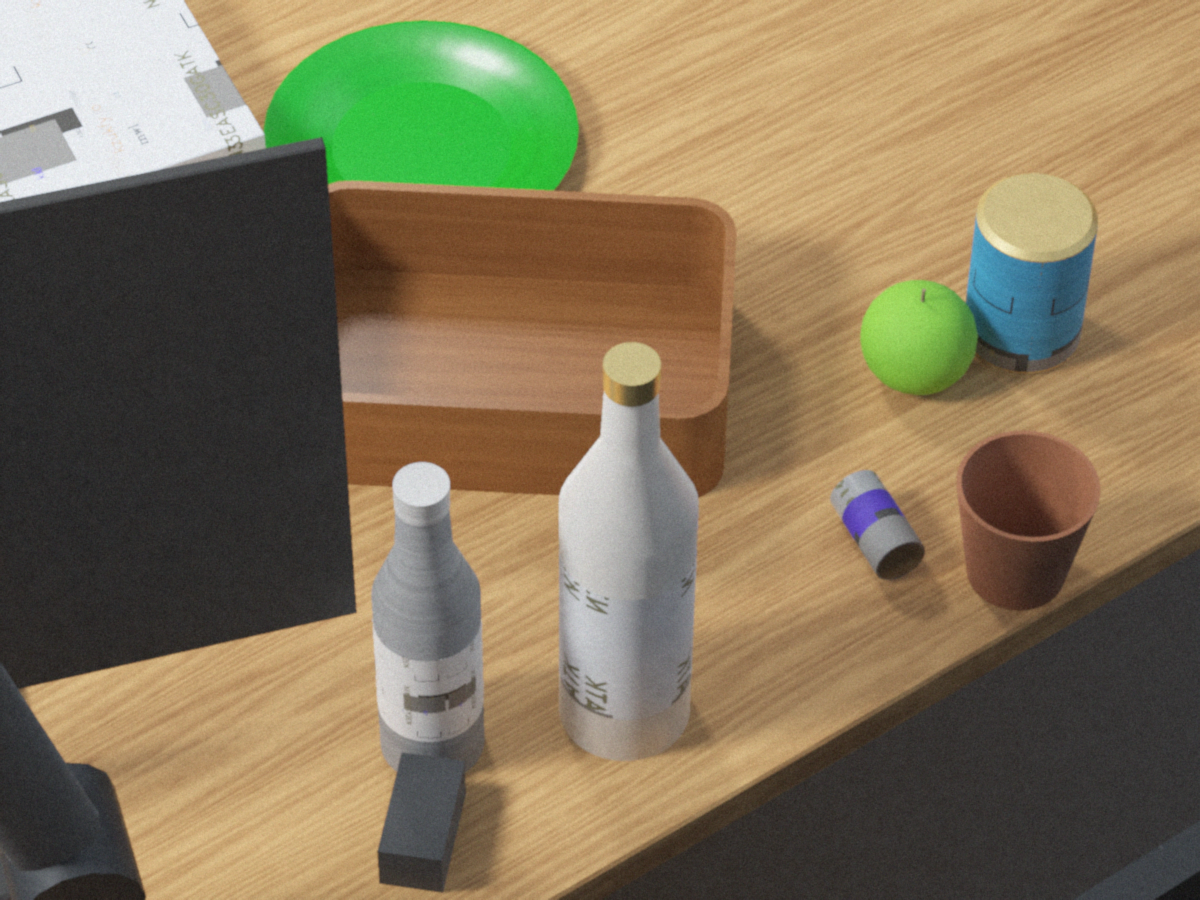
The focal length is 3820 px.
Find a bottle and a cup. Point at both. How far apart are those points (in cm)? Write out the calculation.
Bottle: at (427, 630), depth ≈ 207.0 cm
Cup: at (1024, 515), depth ≈ 228.3 cm
Gap across the image ≈ 35.3 cm
Depth gap = 228.3 − 207.0 = 21.3 cm
Straight-line distance = √(gap across the image² + depth gap²) = √(35.3² + 21.3²) = 41.2 cm
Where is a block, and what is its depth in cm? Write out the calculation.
Pixel: (421, 822)
Edges: (406, 887), (436, 757)
Apparent size = √((436 − 406)² + (887 − 757)²) = 133 px
Actual size ≈ 7.6 cm
Distance from the camera = focal length × actual size ÷ apparent size = 3820 × 7.6 ÷ 133 = 218.3 cm
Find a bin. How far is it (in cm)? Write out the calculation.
Pixel: (523, 327)
Edges: (518, 493), (533, 190)
Apparent size = √((533 − 518)² + (493 − 190)²) = 303 px
Actual size ≈ 19.7 cm
Distance from the camera = focal length × actual size ÷ apparent size = 3820 × 19.7 ÷ 303 = 248.4 cm
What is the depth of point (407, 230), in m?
2.399
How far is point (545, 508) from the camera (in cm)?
230.8
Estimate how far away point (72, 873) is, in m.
1.938
